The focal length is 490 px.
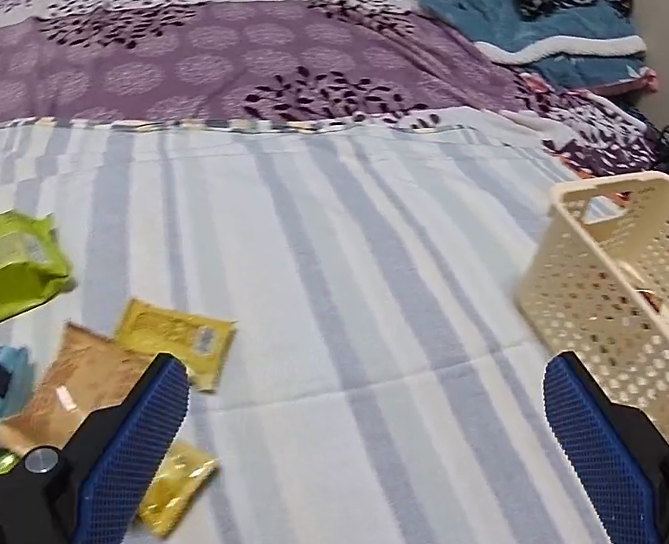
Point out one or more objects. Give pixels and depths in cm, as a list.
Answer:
- striped sheet (336, 264): 38.1 cm
- tan pack (84, 397): 21.3 cm

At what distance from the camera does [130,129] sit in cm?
56.9

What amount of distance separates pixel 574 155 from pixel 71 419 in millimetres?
810

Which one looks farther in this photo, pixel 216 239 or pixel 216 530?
pixel 216 239

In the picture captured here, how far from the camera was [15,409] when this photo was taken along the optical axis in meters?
0.220

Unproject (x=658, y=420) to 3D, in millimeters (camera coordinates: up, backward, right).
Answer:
(-101, -249, 204)

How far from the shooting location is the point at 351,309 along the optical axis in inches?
13.79

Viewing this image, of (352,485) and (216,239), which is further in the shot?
(216,239)

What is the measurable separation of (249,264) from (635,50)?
1.131 metres

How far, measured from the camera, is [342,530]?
0.786 feet

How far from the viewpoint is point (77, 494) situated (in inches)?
2.68

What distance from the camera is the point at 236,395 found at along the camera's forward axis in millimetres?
288

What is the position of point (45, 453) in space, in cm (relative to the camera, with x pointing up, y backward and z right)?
(-3.4, -7.4, -5.3)

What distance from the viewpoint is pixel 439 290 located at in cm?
37.5

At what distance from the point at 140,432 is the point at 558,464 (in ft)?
0.923

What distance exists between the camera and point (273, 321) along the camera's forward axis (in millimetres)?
332

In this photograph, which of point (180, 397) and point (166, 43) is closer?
point (180, 397)

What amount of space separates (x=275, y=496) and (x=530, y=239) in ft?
1.088
